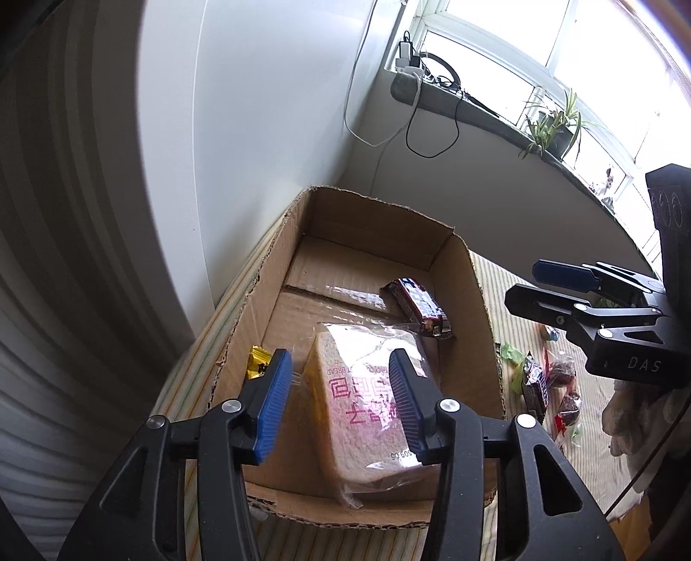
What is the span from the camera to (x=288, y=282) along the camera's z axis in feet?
0.758

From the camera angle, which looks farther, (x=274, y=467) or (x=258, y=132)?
(x=258, y=132)

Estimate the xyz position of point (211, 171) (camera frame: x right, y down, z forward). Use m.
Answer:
(-0.079, -0.070, 0.138)

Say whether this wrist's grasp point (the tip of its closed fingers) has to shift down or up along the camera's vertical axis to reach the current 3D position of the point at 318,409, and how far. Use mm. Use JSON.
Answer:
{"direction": "down", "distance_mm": 35}

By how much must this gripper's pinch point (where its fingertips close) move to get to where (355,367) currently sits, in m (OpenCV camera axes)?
(0.009, 0.014, 0.023)

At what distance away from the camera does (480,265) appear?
34.3 cm

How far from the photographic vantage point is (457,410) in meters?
0.070

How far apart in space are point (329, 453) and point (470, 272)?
0.634ft

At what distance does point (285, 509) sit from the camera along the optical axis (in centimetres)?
8.9

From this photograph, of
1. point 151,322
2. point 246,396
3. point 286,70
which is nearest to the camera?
point 246,396

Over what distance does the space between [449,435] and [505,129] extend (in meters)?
0.730

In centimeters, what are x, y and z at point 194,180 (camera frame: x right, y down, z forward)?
(-7.9, -5.7, 12.0)

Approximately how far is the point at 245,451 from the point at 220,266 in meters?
0.170

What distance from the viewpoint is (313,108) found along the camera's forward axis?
10.12 inches

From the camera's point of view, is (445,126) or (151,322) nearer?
(151,322)

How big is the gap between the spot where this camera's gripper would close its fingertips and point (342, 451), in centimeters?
5.4

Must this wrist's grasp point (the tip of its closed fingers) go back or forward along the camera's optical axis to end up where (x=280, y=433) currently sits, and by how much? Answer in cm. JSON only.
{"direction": "forward", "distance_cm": 2.1}

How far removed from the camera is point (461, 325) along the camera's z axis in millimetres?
214

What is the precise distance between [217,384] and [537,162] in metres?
0.808

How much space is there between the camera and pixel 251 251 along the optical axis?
0.264 meters

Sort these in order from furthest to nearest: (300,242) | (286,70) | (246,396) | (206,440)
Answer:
(300,242)
(286,70)
(246,396)
(206,440)

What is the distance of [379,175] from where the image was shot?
683 millimetres

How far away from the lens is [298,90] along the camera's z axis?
0.647ft

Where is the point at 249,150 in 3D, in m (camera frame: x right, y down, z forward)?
(-0.068, -0.103, 0.173)

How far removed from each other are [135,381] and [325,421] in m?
0.314

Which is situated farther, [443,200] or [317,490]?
[443,200]

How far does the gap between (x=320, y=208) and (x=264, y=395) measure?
215 mm
